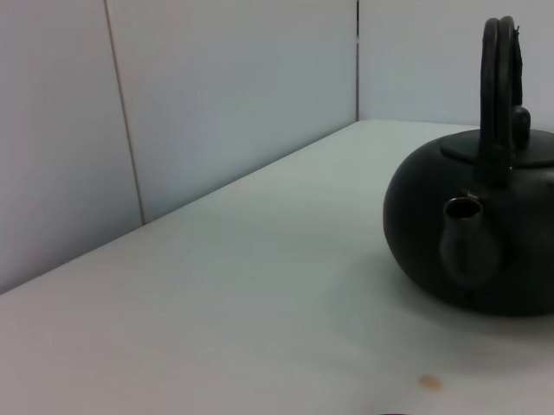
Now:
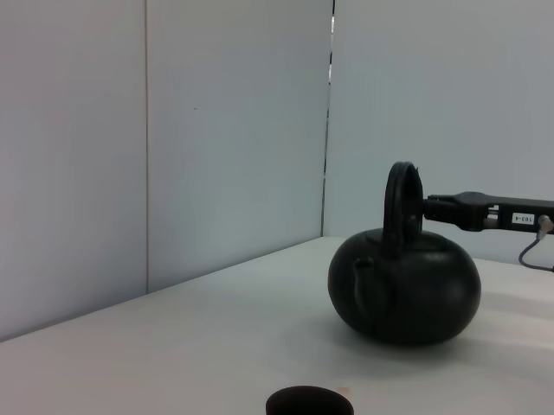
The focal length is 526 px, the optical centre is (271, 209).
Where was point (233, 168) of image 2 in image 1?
[234, 43]
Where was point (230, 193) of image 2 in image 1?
[235, 79]
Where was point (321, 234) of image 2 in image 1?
[357, 118]
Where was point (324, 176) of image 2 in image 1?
[356, 42]
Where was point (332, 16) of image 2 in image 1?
out of view
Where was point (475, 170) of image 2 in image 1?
out of view
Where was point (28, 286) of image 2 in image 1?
out of view
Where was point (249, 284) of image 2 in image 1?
[271, 201]
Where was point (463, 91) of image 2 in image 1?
out of view
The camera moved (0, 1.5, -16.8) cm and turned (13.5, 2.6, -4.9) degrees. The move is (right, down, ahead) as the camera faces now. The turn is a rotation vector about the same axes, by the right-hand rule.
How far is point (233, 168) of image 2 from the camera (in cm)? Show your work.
In image 1: (234, 43)
Lens distortion: small
Corrected for the turn = (234, 43) rotated by (-13.5, -2.6, 4.9) degrees = (221, 168)
Parallax in x = 221 - 233 = -12 px
Pixels from centre = 221 - 271 = -50 px
Depth = (focal length × move right - pixels from centre × move ahead) / parallax = (526 × 0 - (-50) × (-16.8)) / (-12) = (0 - 840) / (-12) = -840 / (-12) = 70.0 cm
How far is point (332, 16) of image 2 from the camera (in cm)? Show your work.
In image 1: out of view, so can't triangulate
Depth ≈ 89.0 cm
